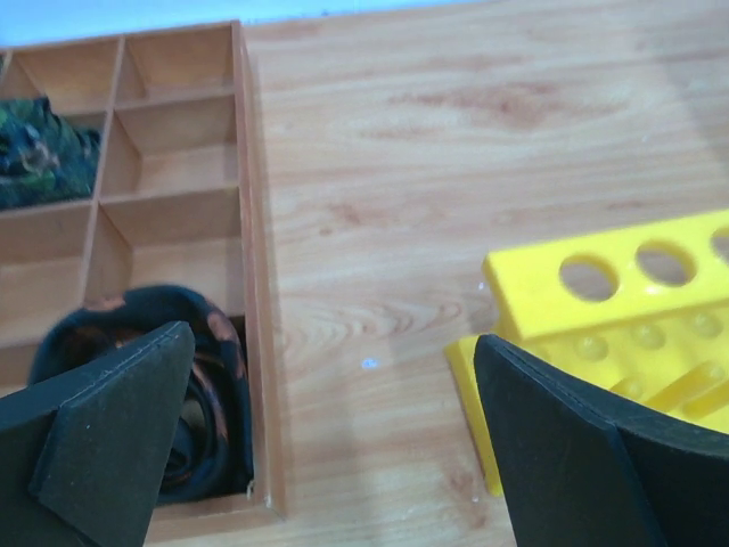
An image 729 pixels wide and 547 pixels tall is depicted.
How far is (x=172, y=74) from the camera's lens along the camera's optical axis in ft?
1.280

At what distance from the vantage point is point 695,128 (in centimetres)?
37.1

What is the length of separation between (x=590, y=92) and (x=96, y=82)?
0.391 metres

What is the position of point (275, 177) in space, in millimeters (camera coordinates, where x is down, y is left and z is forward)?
(-68, 64, 345)

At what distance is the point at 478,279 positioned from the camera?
29.9 cm

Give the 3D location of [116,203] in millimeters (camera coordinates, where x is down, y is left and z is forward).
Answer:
(-40, 141, 271)

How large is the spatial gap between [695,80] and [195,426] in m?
0.443

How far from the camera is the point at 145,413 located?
0.366 ft

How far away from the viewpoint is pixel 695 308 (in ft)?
0.615

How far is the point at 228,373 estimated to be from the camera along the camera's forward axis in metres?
0.191

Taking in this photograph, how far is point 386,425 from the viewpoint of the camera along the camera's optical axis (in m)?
0.251

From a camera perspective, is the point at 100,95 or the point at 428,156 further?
the point at 100,95

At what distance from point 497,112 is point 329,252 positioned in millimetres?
180

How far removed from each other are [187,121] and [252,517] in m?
0.258

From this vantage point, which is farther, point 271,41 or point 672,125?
point 271,41

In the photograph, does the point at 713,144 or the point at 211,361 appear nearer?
the point at 211,361

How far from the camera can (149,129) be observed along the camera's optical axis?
13.10 inches

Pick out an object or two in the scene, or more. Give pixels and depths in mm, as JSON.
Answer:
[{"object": "yellow tube rack", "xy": [640, 286], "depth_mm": 190}, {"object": "wooden compartment tray", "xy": [174, 171], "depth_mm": 344}]
